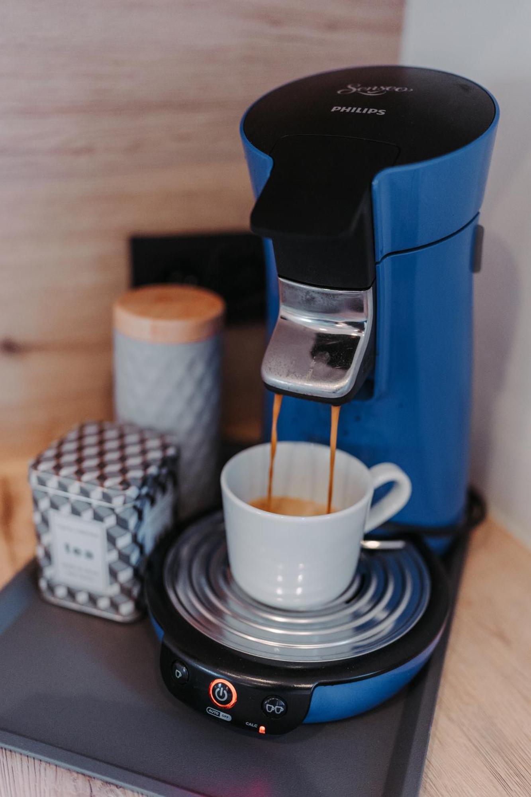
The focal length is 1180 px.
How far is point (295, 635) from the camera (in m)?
0.69
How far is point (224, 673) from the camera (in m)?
0.65
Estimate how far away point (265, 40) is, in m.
0.87
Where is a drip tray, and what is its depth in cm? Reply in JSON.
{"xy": [296, 631], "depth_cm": 68.8}
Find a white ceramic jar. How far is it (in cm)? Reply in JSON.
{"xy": [174, 379], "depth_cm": 82.3}
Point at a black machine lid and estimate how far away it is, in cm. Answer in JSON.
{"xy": [379, 111], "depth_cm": 65.1}
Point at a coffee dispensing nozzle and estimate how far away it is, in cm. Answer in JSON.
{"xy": [320, 264], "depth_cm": 62.7}
